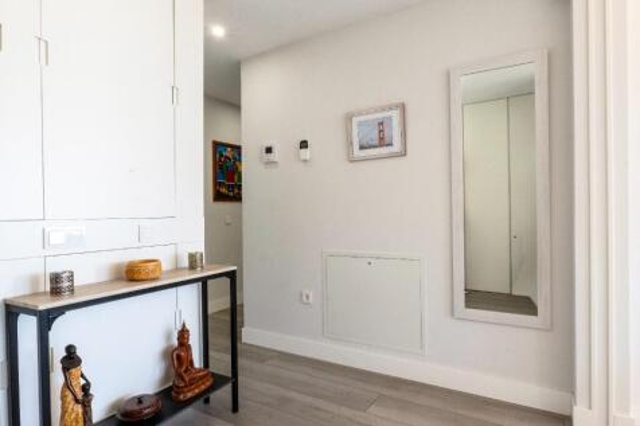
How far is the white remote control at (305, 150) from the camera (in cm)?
267.1
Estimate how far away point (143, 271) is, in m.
1.613
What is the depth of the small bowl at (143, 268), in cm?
165.3
